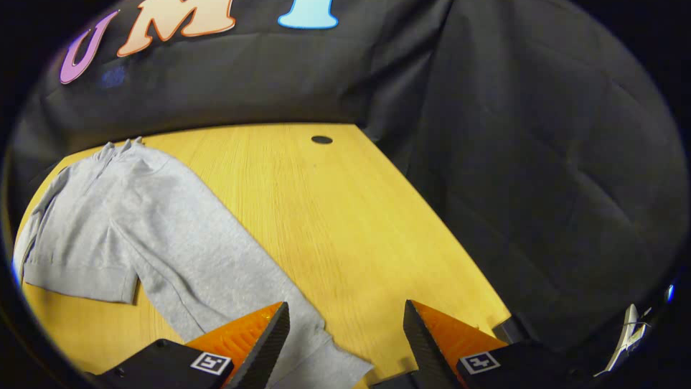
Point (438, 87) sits 71 cm from the camera.
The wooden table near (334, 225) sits 34 cm from the camera.
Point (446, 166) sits 75 cm from the camera.
